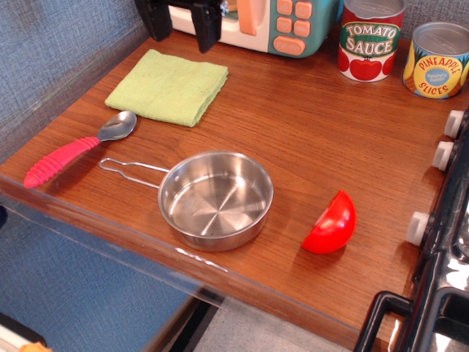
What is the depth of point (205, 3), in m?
0.42
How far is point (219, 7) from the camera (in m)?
0.42
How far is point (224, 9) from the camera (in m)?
0.43
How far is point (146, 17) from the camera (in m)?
0.46
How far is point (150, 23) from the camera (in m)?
0.47
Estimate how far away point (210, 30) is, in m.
0.45
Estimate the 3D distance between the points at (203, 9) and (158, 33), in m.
0.08
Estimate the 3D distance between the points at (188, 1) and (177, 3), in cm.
1.4
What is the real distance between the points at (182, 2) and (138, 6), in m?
0.05
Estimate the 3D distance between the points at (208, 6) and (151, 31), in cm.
7.7
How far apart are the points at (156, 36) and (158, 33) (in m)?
0.003
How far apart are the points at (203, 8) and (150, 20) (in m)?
0.07
